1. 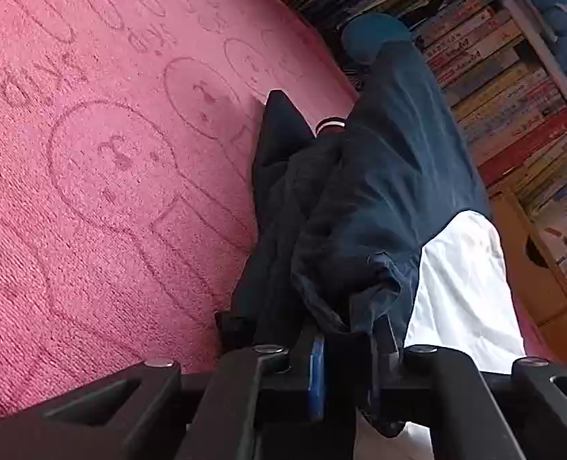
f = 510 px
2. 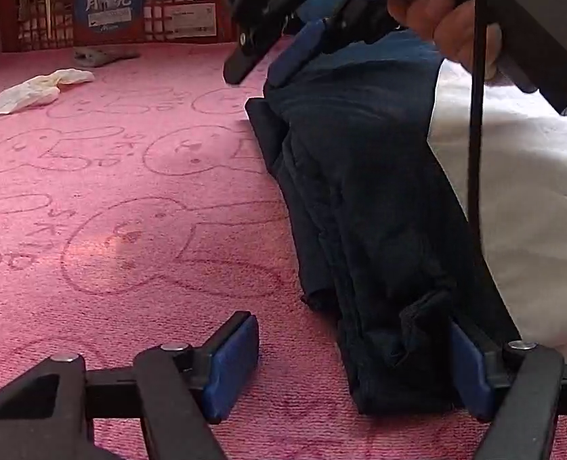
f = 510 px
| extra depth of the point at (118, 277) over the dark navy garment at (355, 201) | 2.8 cm |
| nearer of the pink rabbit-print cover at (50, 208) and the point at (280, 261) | the point at (280, 261) |
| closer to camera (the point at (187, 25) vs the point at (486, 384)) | the point at (486, 384) |
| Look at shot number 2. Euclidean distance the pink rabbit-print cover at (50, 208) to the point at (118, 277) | 8.0 cm |
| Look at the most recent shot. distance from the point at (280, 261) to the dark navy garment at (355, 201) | 4.9 cm |
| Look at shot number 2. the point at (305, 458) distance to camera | 12.9 cm |
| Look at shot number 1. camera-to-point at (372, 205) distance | 18.6 cm |
